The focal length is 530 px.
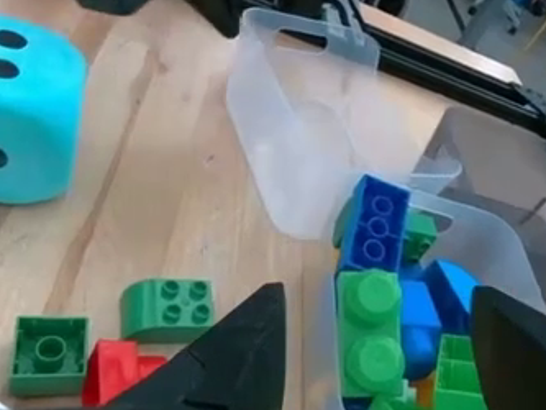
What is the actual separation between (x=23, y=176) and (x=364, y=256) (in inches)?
7.85

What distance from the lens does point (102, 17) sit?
507 mm

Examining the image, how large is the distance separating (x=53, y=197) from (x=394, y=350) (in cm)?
23.2

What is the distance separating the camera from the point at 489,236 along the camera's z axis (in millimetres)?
359

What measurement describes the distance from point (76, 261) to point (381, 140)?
32.4 cm

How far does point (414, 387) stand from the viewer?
26.4 centimetres

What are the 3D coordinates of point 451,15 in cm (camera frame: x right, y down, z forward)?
(115.7, -122.1, 333.9)

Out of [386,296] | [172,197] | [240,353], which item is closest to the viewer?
[240,353]

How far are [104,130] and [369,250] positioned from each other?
220 millimetres

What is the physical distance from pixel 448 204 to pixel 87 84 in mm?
291

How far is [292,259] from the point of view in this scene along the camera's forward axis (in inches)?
15.10

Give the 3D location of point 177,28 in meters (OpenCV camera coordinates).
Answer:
(-0.091, -0.173, 0.539)

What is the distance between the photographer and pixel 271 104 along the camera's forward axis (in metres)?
0.400

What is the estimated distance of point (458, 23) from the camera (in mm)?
3258

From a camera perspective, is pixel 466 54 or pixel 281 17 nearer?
pixel 281 17

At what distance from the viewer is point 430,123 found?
598 mm

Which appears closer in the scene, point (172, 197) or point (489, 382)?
point (489, 382)

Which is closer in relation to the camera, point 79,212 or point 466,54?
point 79,212

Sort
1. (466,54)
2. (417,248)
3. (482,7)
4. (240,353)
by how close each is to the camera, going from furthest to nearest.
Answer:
1. (482,7)
2. (466,54)
3. (417,248)
4. (240,353)

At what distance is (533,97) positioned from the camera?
0.713 meters

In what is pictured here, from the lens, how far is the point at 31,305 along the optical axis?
11.65 inches

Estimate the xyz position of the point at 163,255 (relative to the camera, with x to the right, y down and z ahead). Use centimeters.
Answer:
(-6.9, 3.2, 34.8)

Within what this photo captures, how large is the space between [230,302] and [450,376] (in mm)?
145
